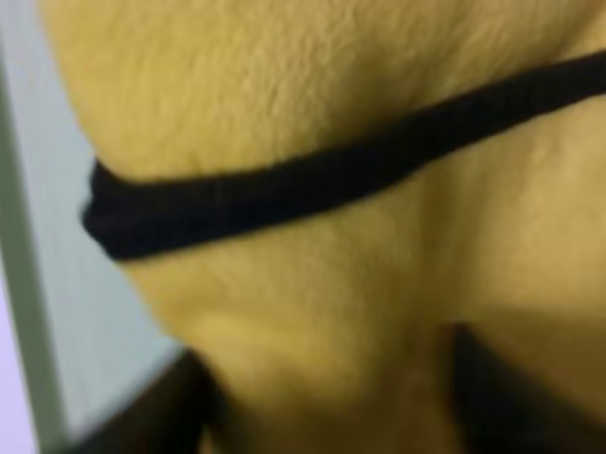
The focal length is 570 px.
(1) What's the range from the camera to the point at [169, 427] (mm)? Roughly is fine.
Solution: 83 millimeters
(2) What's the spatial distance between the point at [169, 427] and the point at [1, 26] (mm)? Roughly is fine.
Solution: 165 millimeters
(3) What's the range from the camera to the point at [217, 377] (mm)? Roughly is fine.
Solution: 100 millimeters
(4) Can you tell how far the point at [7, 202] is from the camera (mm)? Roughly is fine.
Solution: 204 millimeters
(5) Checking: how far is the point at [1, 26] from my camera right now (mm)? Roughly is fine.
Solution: 191 millimeters
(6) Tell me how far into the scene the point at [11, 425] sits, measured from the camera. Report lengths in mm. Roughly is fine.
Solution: 223 millimeters
